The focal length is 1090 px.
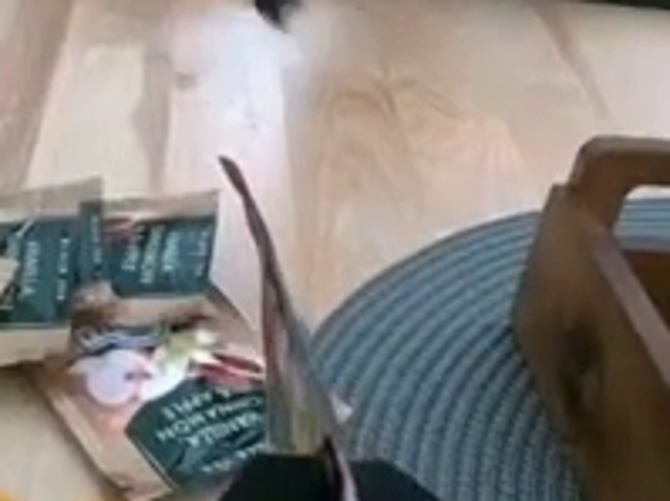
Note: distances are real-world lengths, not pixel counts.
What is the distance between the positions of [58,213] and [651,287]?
0.176 metres

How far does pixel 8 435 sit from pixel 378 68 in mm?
276

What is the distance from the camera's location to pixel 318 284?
1.124ft

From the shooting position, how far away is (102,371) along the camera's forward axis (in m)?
0.281

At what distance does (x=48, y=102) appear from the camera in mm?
414

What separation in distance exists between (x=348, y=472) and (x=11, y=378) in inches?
8.01

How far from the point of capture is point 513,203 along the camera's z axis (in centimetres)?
40.9

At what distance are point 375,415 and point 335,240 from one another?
87mm

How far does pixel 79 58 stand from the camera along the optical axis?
1.473 ft

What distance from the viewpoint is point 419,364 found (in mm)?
315

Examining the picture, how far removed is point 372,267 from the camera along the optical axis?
35.6 cm

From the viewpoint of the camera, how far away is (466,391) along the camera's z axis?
30.9 centimetres

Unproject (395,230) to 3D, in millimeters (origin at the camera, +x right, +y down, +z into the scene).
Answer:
(19, -6, 379)

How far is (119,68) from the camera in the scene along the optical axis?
0.446 meters

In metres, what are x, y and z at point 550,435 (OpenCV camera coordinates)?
(0.057, 0.050, 0.300)

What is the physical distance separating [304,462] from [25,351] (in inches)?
7.53

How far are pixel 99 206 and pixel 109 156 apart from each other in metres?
0.065

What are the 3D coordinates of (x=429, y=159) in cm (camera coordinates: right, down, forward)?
(3.4, -3.4, 42.6)

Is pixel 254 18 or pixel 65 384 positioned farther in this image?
pixel 254 18
